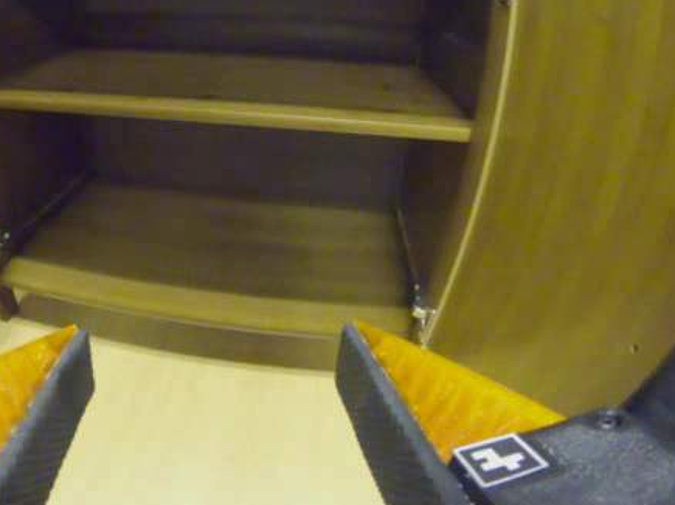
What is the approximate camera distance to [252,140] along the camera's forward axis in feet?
2.416

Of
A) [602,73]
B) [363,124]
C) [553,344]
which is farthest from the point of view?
[363,124]

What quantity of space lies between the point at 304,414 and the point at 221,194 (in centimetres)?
43.0

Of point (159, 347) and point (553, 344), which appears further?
point (159, 347)

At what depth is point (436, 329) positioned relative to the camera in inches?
21.19

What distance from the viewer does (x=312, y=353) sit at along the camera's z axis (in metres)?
0.664

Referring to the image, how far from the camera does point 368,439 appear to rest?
0.131m

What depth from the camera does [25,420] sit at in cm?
9.3

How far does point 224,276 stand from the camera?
24.30 inches

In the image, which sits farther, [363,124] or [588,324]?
[363,124]

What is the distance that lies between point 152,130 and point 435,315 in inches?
20.89

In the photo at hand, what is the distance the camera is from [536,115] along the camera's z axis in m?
0.328

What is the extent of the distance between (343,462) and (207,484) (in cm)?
14.7

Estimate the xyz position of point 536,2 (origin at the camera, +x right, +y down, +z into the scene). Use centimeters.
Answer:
(15.5, -18.6, 29.4)

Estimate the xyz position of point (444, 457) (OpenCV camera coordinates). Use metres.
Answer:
(0.025, 0.051, 0.098)

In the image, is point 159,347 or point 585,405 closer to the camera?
point 585,405

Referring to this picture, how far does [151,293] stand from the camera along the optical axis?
1.847 ft

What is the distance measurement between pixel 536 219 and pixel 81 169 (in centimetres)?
71.2

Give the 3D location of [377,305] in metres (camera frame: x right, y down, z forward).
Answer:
(0.051, 0.076, 0.610)

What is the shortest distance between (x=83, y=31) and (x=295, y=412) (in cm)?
68.1

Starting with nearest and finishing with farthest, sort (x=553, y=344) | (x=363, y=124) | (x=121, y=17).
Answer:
(x=553, y=344)
(x=363, y=124)
(x=121, y=17)

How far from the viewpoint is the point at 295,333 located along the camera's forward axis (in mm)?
563

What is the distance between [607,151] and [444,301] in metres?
0.292
